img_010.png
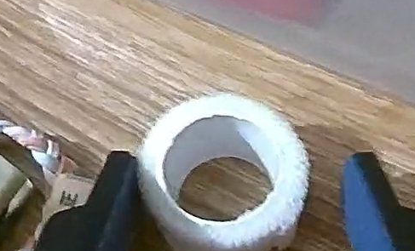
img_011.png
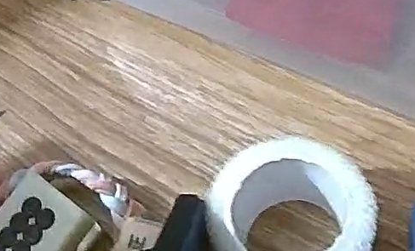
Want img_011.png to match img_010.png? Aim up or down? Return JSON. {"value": "down"}
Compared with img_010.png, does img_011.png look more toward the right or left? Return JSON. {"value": "left"}
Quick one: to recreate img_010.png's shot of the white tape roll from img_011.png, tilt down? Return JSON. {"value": "yes"}
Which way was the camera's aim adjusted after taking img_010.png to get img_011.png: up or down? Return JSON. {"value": "up"}
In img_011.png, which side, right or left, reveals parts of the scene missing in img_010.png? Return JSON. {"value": "left"}
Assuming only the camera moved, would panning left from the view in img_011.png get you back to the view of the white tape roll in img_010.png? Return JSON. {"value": "no"}
